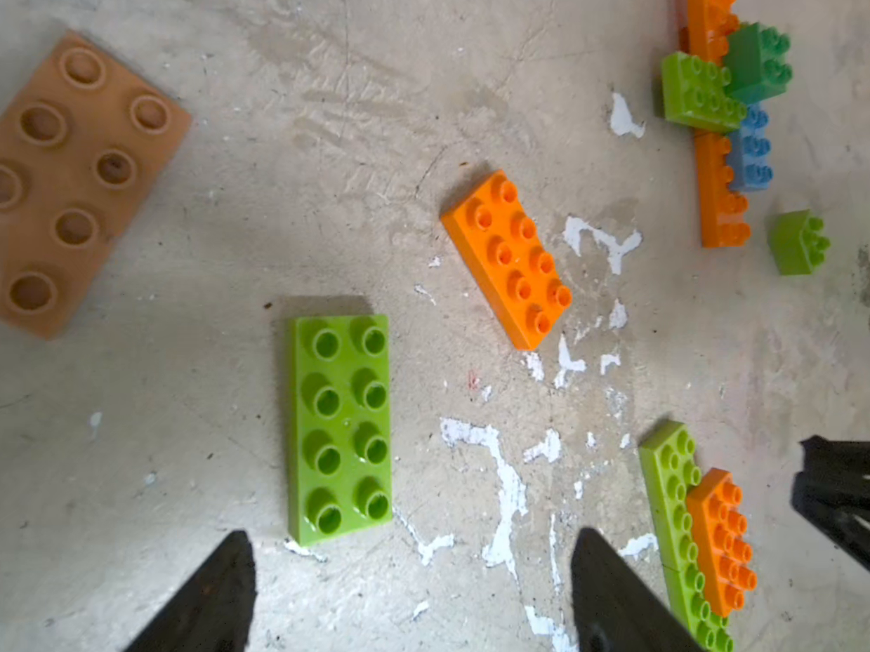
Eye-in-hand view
**Which direction should the spare orange brick seen at (510, 260) be nudged, left or right, to bring it sideways toward the loose lime brick seen at (341, 425) in the picture?**
Left

**If the loose lime brick seen at (341, 425) got shoved away from the spare orange brick seen at (510, 260), would it move to the right from the camera's view?**
No

**Suppose the wrist-camera picture is spun 180 degrees. Of the loose lime brick seen at (341, 425) or the brown brick seen at (39, 183), which ends up closer to the image's top?**
The loose lime brick

